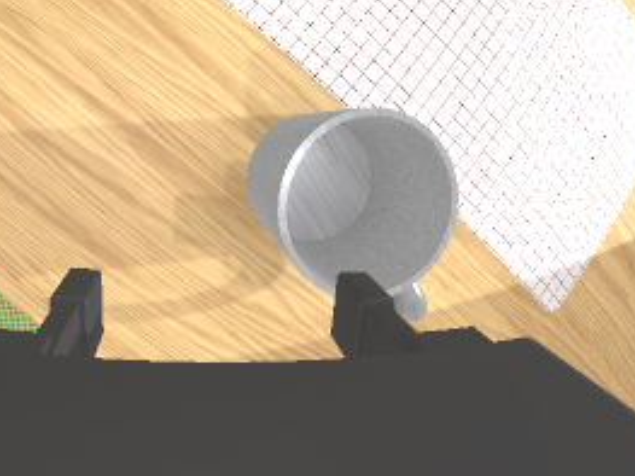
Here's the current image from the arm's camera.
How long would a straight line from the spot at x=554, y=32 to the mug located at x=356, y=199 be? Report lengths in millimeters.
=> 184 millimetres
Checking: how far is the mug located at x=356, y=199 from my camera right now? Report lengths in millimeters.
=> 286 millimetres
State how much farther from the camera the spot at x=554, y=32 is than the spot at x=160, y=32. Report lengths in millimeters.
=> 62 millimetres
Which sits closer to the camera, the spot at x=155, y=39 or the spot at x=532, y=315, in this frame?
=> the spot at x=155, y=39
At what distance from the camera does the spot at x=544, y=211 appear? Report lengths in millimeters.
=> 329 millimetres
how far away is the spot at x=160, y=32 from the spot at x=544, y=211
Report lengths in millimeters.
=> 272 millimetres
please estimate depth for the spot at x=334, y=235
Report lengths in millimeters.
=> 288 millimetres
